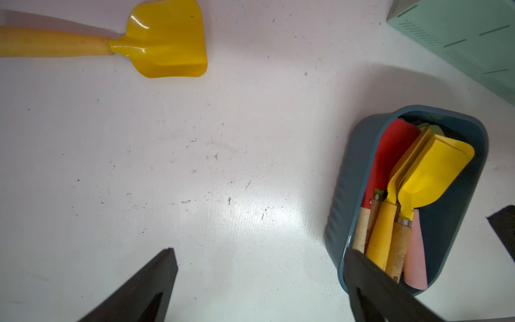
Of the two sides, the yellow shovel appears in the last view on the right.
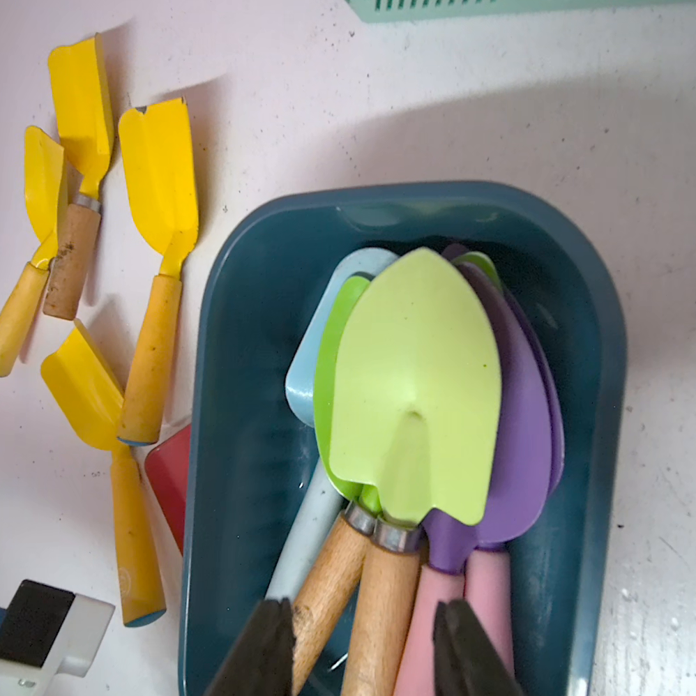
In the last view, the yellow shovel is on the left.
